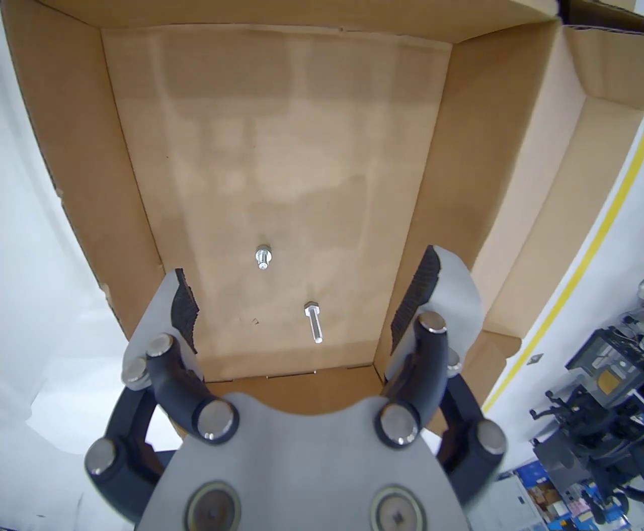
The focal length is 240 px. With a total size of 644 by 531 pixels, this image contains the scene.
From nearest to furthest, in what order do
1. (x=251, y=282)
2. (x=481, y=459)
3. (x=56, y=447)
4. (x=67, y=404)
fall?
(x=481, y=459) → (x=251, y=282) → (x=67, y=404) → (x=56, y=447)

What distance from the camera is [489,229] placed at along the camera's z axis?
13.5 cm

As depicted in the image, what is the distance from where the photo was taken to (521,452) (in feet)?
11.01

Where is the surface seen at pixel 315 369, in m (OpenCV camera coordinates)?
(0.004, 0.134, 0.285)

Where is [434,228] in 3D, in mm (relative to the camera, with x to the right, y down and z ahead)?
(91, -20, 176)

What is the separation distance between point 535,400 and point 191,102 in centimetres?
362.4

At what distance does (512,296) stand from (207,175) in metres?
0.40

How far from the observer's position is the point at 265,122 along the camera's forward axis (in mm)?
149

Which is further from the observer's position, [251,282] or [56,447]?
[56,447]

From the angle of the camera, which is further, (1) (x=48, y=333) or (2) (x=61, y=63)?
(1) (x=48, y=333)

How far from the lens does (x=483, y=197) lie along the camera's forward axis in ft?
0.45

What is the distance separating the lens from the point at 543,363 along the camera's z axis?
1.93 meters

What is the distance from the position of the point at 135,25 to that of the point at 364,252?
200 millimetres

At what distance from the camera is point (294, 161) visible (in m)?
0.16

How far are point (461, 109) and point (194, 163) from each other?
16.9 centimetres

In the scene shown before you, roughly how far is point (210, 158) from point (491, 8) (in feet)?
0.52

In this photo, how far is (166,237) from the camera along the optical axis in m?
0.18

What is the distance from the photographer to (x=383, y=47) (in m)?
0.14

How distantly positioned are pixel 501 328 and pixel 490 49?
1.219 ft

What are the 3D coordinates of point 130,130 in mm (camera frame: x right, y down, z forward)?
(-108, -75, 141)

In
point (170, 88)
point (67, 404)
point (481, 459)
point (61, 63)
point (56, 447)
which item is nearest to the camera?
point (481, 459)

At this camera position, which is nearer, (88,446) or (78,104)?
(78,104)

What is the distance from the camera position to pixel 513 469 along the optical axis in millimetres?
3913
